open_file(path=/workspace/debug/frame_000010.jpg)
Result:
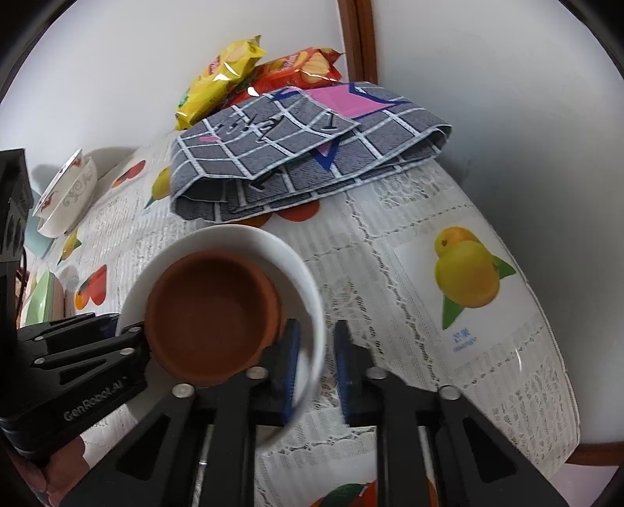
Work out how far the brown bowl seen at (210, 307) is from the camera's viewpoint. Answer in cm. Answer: 11.8
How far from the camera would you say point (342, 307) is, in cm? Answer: 15.0
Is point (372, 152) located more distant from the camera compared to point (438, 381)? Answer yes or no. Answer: yes
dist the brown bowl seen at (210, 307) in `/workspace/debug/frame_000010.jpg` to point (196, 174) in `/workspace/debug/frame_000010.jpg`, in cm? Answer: 9.7
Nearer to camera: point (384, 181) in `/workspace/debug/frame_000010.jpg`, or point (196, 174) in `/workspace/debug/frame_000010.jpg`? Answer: point (196, 174) in `/workspace/debug/frame_000010.jpg`
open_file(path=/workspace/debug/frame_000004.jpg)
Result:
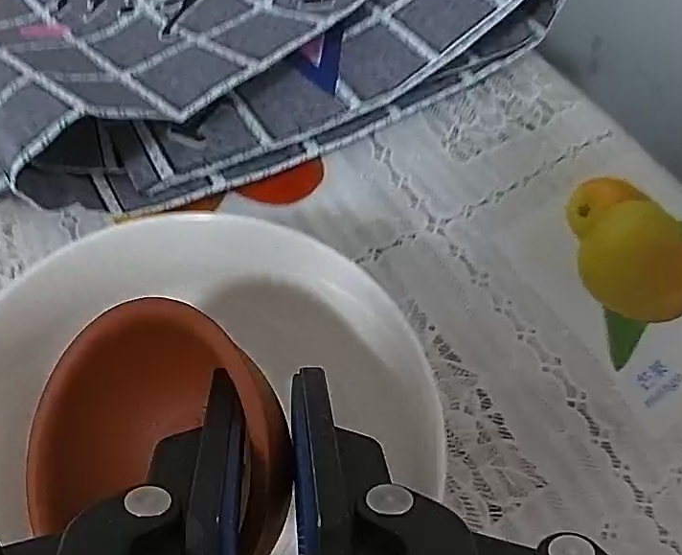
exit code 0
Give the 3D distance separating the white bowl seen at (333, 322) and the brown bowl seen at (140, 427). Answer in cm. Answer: 5.1
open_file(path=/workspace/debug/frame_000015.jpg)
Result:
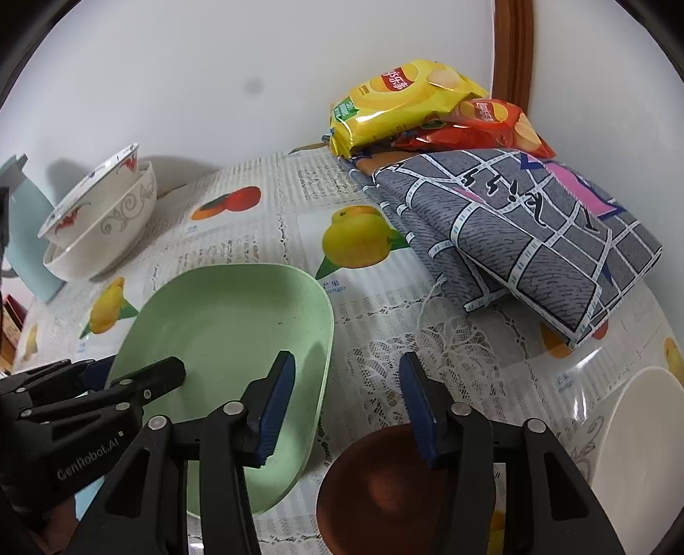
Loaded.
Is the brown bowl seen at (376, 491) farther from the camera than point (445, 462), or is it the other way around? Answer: brown bowl seen at (376, 491)
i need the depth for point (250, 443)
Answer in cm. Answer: 6.2
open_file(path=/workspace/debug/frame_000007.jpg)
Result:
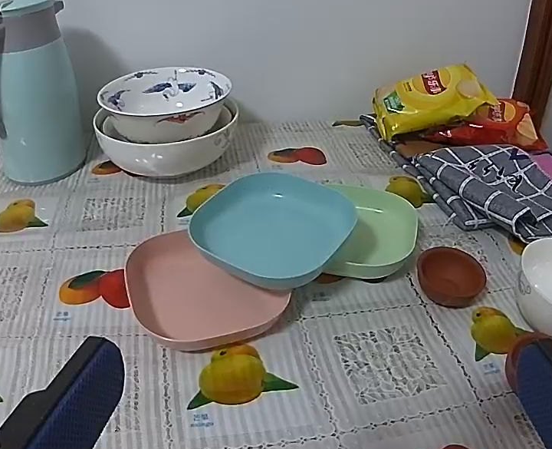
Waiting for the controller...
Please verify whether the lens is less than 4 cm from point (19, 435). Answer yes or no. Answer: no
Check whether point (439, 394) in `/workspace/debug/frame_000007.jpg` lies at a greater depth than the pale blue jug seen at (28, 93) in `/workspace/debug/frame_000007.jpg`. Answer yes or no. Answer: no
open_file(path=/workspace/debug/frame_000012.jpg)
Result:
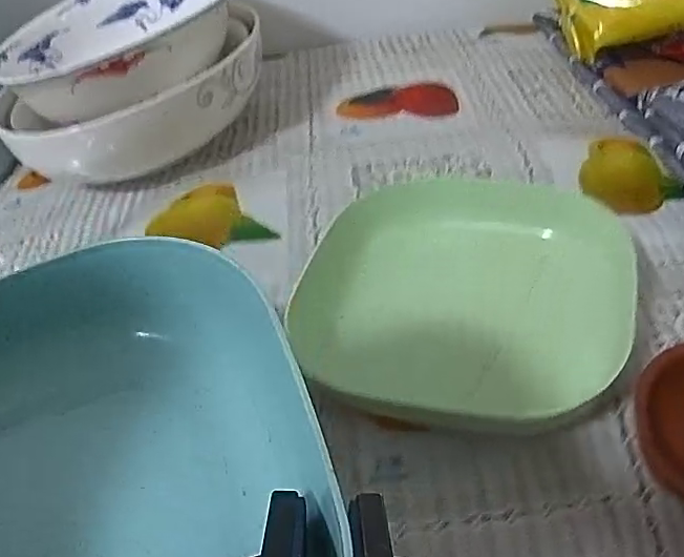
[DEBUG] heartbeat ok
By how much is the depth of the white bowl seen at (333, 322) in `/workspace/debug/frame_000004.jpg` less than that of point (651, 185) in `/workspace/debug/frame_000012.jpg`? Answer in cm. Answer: 20.2
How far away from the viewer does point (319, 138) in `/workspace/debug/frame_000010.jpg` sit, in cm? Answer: 19.2
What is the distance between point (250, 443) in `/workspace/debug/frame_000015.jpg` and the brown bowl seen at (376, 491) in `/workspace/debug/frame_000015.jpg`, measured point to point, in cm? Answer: 6.2
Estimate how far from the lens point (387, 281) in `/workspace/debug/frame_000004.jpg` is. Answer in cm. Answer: 20.0
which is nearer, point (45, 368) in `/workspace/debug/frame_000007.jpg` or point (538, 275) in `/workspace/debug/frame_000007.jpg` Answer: point (45, 368) in `/workspace/debug/frame_000007.jpg`
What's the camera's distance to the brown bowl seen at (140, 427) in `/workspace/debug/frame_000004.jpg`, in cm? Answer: 12.3
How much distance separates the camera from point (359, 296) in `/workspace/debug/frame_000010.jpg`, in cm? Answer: 15.1
